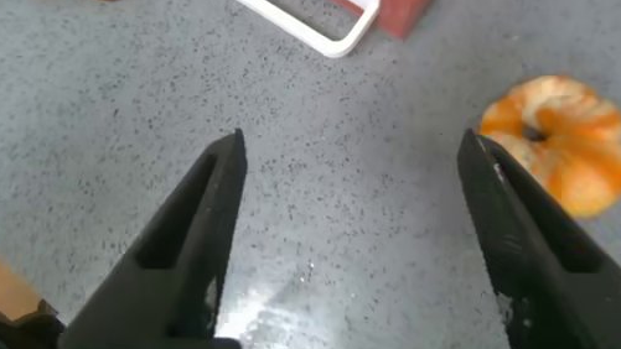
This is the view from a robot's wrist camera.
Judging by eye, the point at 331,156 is 33.1cm from the camera.
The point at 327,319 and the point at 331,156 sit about 13.0cm from each other.
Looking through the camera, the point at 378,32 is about 33.9cm away.
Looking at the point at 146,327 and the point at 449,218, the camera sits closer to the point at 146,327.
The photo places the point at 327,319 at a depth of 31.8cm.
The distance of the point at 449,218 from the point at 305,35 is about 18.1cm.
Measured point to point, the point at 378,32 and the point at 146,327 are 32.0cm apart.
